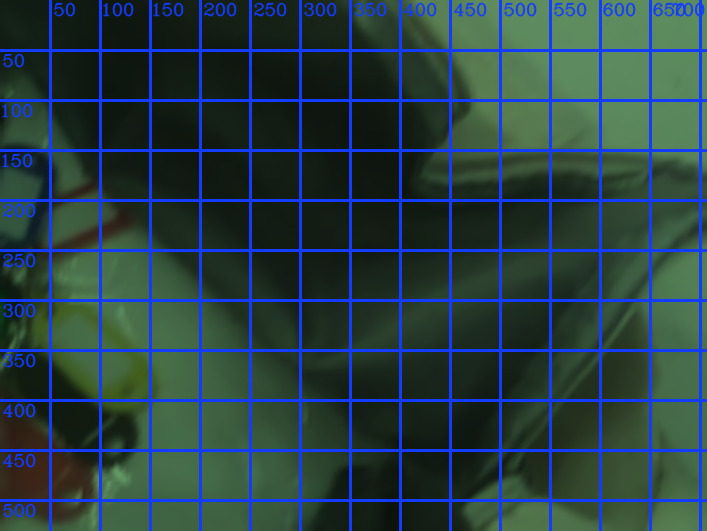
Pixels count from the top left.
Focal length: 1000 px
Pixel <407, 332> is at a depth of 299 millimetres.
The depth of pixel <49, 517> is 323 millimetres.
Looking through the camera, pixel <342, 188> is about 337 millimetres away.
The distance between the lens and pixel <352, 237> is 334 millimetres.
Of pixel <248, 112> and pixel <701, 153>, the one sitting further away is pixel <701, 153>.
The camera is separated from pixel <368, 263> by 328 millimetres.
